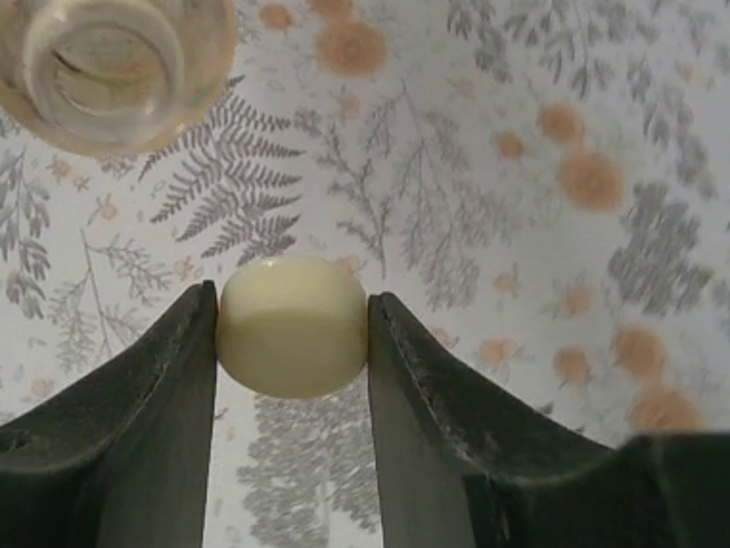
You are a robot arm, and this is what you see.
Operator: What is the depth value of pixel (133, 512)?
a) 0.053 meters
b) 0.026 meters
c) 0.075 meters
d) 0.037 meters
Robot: c)
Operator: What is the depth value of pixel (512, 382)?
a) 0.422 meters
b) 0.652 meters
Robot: a)
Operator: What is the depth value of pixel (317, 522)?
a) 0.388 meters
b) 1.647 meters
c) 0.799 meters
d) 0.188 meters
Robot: a)
